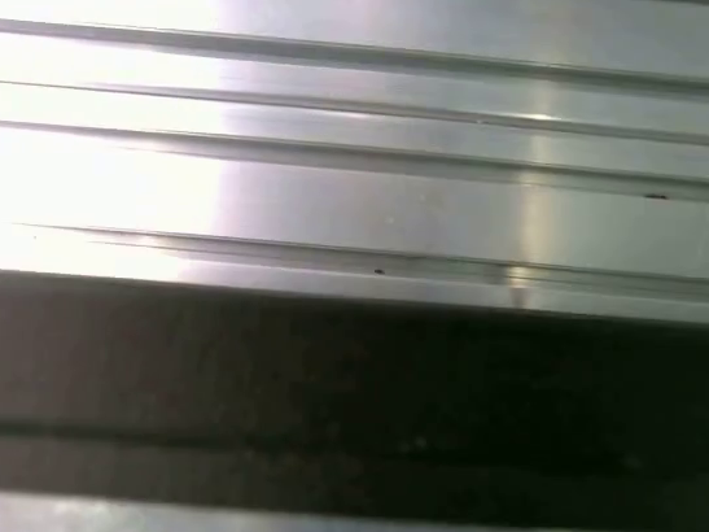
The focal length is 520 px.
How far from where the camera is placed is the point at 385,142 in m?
0.199

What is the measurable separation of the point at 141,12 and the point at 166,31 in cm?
1.2

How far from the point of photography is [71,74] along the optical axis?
0.196 metres

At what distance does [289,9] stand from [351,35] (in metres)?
0.026

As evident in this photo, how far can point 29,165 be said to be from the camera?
192 mm

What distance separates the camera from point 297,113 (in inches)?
7.88

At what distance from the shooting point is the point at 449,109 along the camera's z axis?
0.664ft

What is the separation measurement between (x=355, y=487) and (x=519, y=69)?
6.88 inches

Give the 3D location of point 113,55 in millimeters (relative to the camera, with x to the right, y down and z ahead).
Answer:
(-93, -81, 197)

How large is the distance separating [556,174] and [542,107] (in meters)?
0.027

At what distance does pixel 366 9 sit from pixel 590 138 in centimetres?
10.1

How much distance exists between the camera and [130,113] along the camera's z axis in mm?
195

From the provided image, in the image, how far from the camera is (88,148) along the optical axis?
0.194 m

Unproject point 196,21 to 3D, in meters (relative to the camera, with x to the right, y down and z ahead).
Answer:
(-0.062, -0.095, 0.200)

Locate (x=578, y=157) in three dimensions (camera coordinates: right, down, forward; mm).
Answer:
(86, -42, 200)

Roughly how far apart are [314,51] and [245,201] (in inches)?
2.58

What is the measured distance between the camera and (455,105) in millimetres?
203

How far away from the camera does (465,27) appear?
8.07 inches
